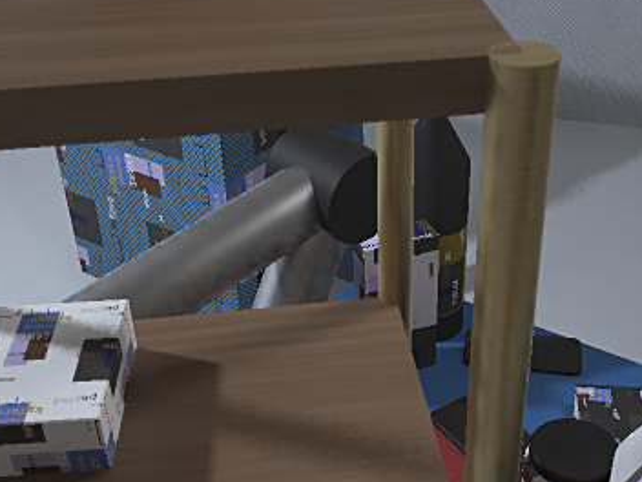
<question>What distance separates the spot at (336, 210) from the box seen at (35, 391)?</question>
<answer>34.6 cm or so.</answer>
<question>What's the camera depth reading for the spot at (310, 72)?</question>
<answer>23.1 cm or so.</answer>
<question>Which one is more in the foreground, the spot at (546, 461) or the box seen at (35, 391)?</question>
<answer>The box seen at (35, 391) is nearer.</answer>
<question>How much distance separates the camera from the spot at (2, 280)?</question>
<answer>It's roughly 277.0 cm from the lens.</answer>
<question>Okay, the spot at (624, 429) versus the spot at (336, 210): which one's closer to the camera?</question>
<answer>The spot at (336, 210) is nearer the lens.</answer>
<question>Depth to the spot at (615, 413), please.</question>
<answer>Approximately 99.5 cm.</answer>
